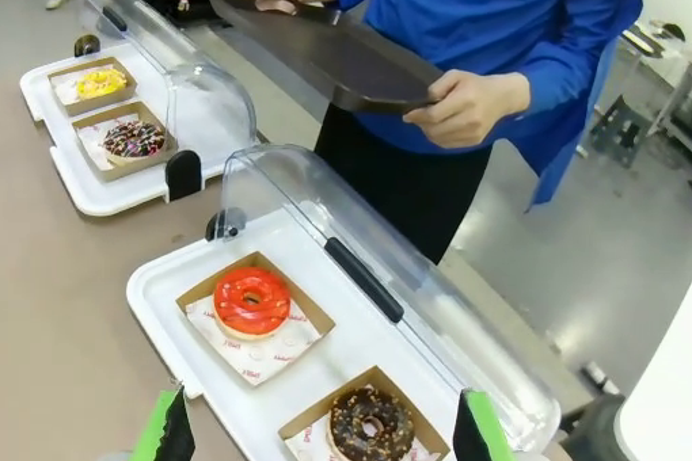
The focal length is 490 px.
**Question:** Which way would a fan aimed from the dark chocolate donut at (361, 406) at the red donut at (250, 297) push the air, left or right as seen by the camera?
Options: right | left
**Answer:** left

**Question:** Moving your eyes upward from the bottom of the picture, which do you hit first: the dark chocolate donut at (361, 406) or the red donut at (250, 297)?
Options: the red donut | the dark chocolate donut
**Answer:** the dark chocolate donut

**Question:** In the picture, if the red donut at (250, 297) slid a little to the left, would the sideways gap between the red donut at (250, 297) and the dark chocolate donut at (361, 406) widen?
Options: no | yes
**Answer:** yes

